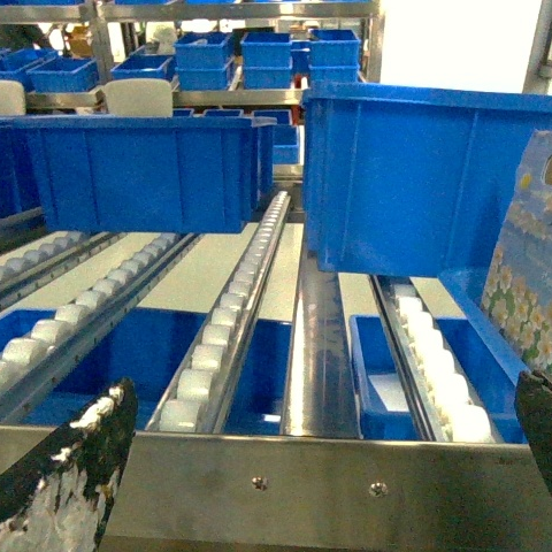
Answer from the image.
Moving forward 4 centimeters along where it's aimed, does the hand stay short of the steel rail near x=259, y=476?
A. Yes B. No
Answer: A.
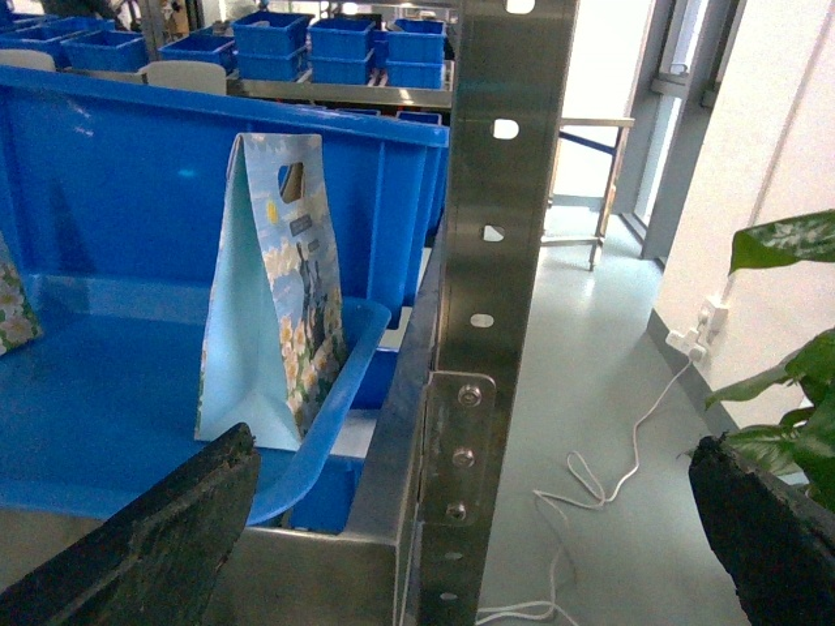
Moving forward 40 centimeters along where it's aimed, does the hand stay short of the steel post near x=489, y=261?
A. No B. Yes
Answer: A.
